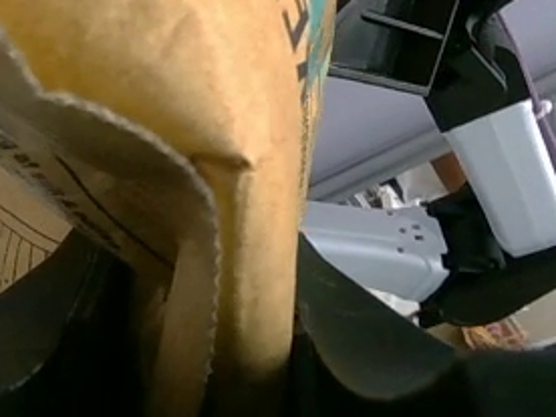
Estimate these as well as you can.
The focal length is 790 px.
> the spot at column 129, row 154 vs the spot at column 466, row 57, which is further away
Farther: the spot at column 466, row 57
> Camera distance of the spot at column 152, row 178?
It's 8.3 centimetres away.
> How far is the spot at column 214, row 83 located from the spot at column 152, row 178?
About 1.2 centimetres, straight-line.
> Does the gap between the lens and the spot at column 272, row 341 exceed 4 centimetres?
yes
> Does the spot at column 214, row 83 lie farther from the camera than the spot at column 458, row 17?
no
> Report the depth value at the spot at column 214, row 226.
About 8.4 centimetres from the camera.
